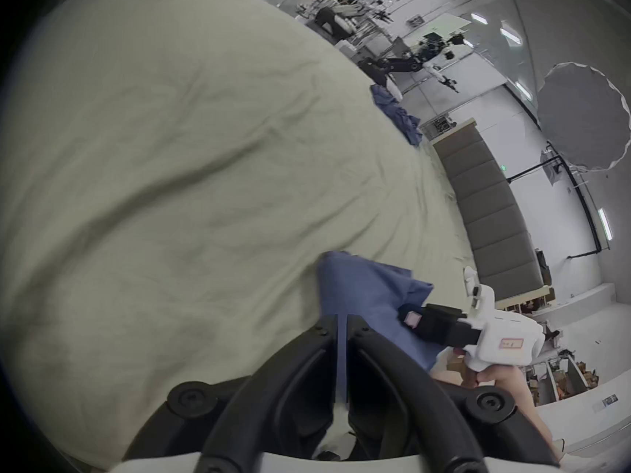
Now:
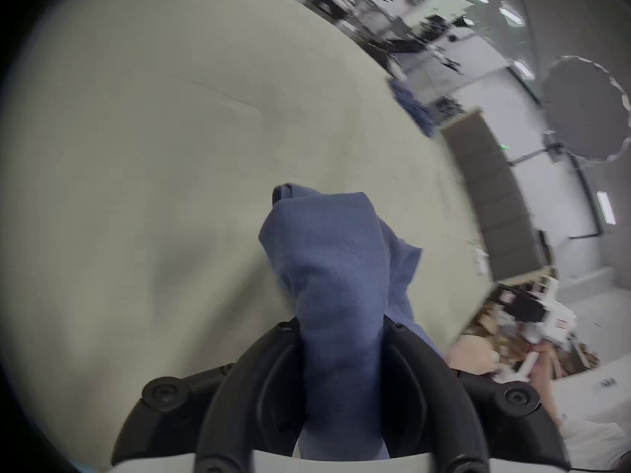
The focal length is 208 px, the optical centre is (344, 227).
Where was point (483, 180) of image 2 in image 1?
[475, 195]
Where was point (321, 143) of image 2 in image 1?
[241, 116]
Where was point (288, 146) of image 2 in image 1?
[193, 115]
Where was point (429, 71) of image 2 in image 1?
[427, 90]
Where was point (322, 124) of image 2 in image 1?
[252, 100]
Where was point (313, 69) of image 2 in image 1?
[267, 55]
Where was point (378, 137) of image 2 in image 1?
[336, 126]
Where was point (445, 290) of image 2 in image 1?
hidden
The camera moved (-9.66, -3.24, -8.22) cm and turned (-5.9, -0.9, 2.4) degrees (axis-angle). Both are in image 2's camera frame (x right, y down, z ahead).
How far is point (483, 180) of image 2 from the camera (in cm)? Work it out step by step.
Same point in image 1: (475, 195)
Lens distortion: too large to triangulate
Depth by eye ≈ 112.6 cm
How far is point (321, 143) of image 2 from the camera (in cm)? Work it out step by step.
Same point in image 1: (241, 116)
Lens distortion: too large to triangulate
Depth by eye ≈ 28.3 cm
